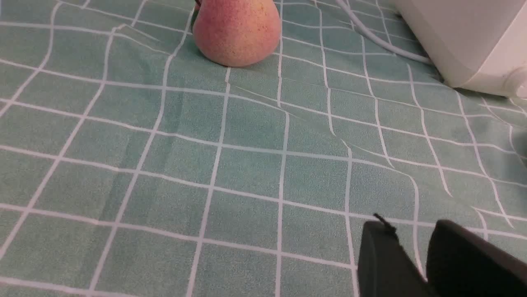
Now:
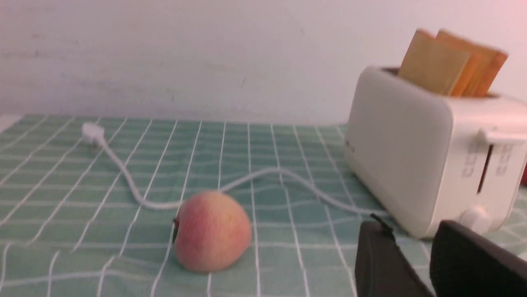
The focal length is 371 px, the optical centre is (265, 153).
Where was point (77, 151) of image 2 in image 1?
out of view
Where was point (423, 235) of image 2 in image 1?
[460, 84]
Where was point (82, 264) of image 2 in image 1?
[89, 19]
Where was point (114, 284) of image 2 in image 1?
[125, 46]
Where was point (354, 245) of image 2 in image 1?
[384, 79]
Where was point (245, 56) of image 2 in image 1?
out of view
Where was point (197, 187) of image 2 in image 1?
out of view
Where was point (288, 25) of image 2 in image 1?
out of view
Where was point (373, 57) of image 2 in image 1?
out of view
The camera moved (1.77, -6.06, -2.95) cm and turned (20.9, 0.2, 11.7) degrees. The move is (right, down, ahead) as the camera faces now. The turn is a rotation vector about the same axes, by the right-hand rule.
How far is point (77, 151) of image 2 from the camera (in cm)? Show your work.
In image 1: out of view, so can't triangulate
Depth ≈ 56.1 cm
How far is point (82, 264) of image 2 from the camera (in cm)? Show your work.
In image 1: (89, 19)
Lens distortion: small
With the camera's turn undone = (89, 19) rotated by (-20.9, -0.2, -11.7) degrees = (86, 195)
Disparity in y = 195 - 264 = -69 px
Pixels from centre = 195 - 153 = 42 px
Depth = (focal length * move down - pixels from centre * move ahead) / disparity = (371 * (-6.06) - 42 * (-2.95)) / (-69) = (-2248.26 - (-123.9)) / (-69) = -2124.36 / (-69) = 30.8 cm
